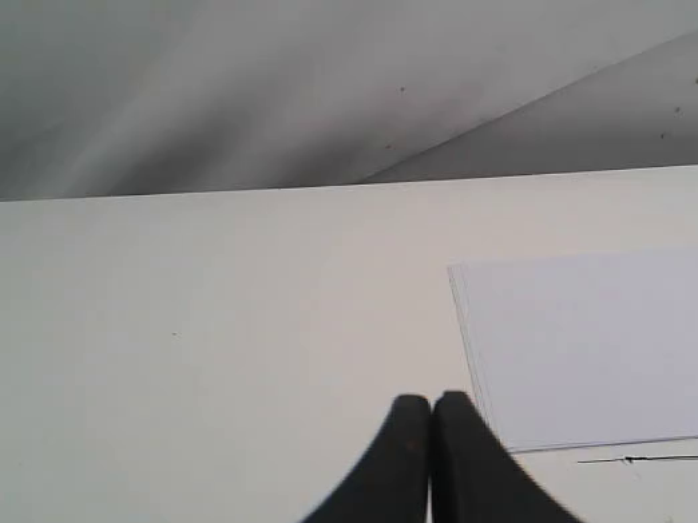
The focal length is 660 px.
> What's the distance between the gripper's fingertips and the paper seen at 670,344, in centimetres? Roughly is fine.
36 cm
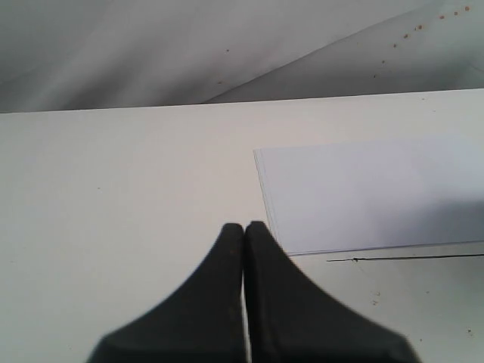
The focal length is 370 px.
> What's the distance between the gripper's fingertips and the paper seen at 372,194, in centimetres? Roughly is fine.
36 cm
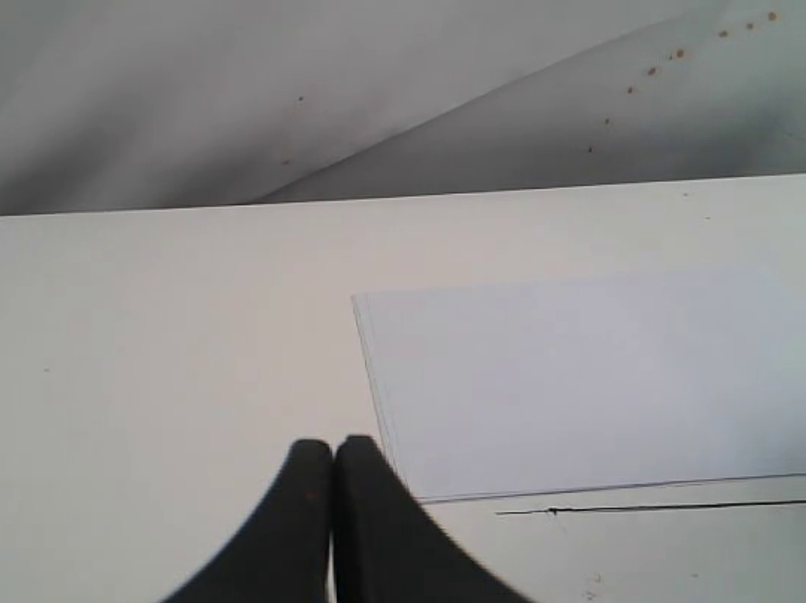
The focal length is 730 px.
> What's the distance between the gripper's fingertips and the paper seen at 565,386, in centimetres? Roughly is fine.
35 cm
